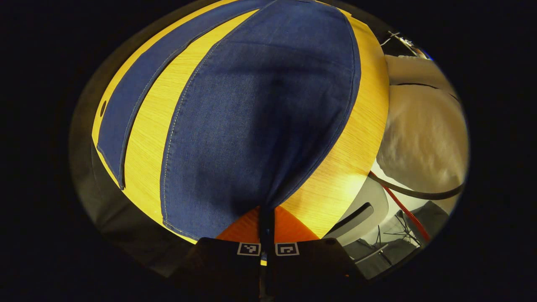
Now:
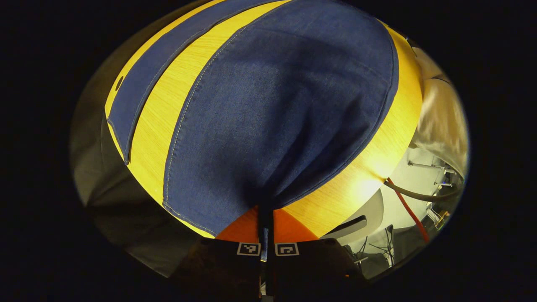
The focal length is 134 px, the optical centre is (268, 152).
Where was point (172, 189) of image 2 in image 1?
[170, 206]
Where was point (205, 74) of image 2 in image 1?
[188, 89]
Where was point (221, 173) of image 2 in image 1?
[217, 180]
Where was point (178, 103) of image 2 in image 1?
[166, 119]
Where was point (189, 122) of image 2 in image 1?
[179, 135]
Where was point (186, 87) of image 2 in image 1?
[172, 102]
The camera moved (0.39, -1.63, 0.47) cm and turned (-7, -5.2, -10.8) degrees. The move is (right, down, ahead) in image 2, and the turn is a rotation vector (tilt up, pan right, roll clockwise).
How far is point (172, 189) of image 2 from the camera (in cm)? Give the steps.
Same point in image 1: (170, 206)
Lens distortion: too large to triangulate
Depth ≈ 14.0 cm
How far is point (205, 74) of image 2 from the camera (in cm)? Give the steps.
Same point in image 1: (188, 89)
Lens distortion: too large to triangulate
Depth ≈ 9.8 cm
